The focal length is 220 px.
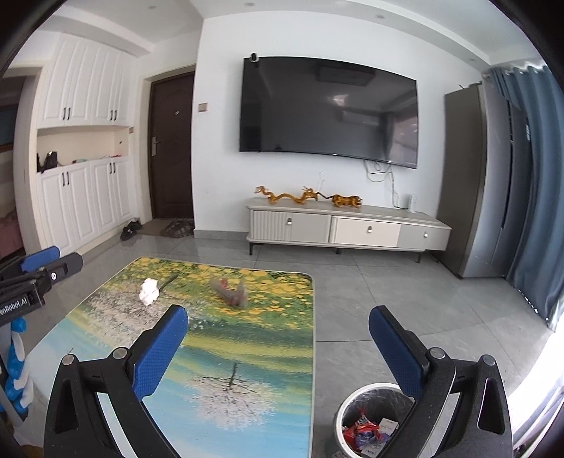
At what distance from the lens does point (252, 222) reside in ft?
5.347

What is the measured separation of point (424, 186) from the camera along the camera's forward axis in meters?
1.696

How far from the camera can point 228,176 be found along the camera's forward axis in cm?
180.5

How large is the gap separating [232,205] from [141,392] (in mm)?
1931

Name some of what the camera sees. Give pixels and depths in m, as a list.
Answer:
- bin (356,402): 0.430 m
- white tissue (149,291): 0.438 m

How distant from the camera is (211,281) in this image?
472mm

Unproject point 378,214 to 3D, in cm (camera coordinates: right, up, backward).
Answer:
(79.6, 24.6, -159.9)

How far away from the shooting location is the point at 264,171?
1755 mm

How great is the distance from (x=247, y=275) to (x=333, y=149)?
4.697 ft

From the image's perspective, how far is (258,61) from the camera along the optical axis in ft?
4.371

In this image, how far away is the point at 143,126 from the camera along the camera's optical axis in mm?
2102

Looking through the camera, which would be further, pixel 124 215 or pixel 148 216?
pixel 148 216

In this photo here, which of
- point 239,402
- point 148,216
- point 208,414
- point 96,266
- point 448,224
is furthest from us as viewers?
point 148,216

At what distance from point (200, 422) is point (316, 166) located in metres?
1.803

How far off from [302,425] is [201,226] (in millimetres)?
2012

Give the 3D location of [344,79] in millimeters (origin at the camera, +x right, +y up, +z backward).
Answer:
(546, 1379, -1349)

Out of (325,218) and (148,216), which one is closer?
(325,218)

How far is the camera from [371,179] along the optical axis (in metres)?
1.730
